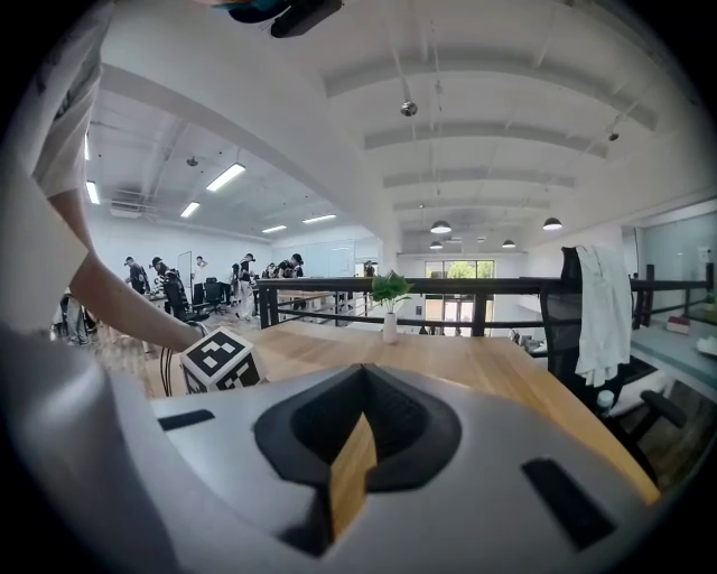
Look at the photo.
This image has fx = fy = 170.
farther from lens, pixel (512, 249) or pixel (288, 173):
pixel (512, 249)
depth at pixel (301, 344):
0.6 m
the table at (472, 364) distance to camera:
0.4 m
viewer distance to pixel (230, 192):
3.7 m
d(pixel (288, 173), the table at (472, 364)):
2.1 m
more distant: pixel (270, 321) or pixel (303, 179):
pixel (303, 179)
